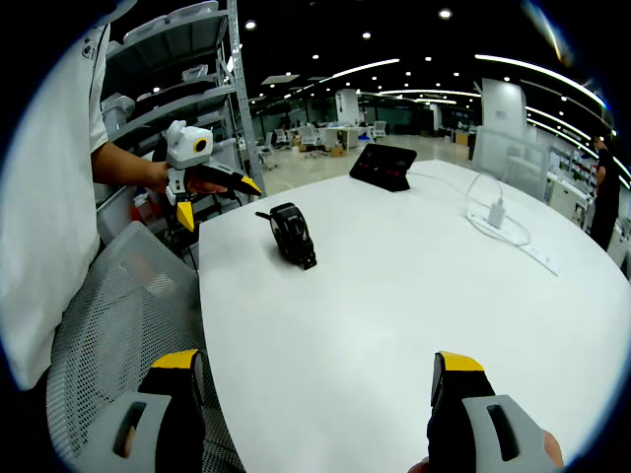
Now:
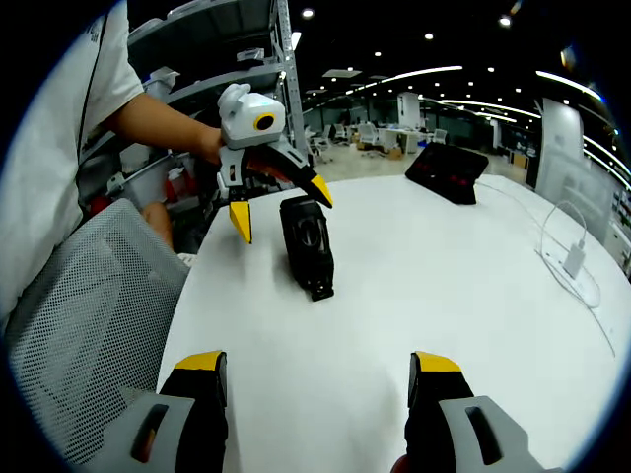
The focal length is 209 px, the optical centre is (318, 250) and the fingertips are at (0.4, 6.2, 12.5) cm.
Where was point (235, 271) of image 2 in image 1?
[236, 268]
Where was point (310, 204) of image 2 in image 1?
[293, 208]
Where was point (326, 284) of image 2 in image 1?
[310, 257]
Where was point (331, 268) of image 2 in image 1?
[312, 247]
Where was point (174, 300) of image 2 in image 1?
[192, 299]
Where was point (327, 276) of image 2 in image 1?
[310, 252]
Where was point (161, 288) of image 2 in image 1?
[180, 291]
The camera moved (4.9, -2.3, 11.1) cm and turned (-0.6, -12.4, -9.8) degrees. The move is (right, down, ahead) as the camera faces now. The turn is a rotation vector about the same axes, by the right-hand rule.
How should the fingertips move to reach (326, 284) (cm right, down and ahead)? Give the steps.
Same point in image 1: (310, 257)
Lens distortion: small
Corrected for the turn = (310, 257) rotated by (0.6, 12.4, 9.8) degrees = (354, 257)
Parallax in x = 354 - 326 = 28 px
Pixels from centre = 354 - 318 = 36 px
Depth = (focal length * move right - pixels from centre * move ahead) / parallax = (209 * 4.9 - 36 * 11.1) / 28 = (1024.1 - 399.6) / 28 = 624.5 / 28 = 22.3 cm
Right of the camera = (x - centre x) * depth / focal length = (326 - 318) * 22.3 / 209 = 0.9 cm
Down from the camera = (y - centre y) * depth / focal length = (284 - 250) * 22.3 / 209 = 3.6 cm
From the fingertips = (right, down, depth) - fingertips = (0.9, 3.6, 22.3) - (0.4, 6.2, 12.5) = (0.5, -2.6, 9.8) cm
Between the fingers? no
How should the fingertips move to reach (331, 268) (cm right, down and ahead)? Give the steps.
Same point in image 1: (312, 247)
Lens distortion: small
Corrected for the turn = (312, 247) rotated by (0.6, 12.4, 9.8) degrees = (358, 248)
Parallax in x = 358 - 331 = 27 px
Pixels from centre = 358 - 318 = 40 px
Depth = (focal length * move right - pixels from centre * move ahead) / parallax = (209 * 4.9 - 40 * 11.1) / 27 = (1024.1 - 444) / 27 = 580.1 / 27 = 21.5 cm
Right of the camera = (x - centre x) * depth / focal length = (331 - 318) * 21.5 / 209 = 1.3 cm
Down from the camera = (y - centre y) * depth / focal length = (268 - 250) * 21.5 / 209 = 1.9 cm
From the fingertips = (right, down, depth) - fingertips = (1.3, 1.9, 21.5) - (0.4, 6.2, 12.5) = (0.9, -4.3, 9.0) cm
Between the fingers? no
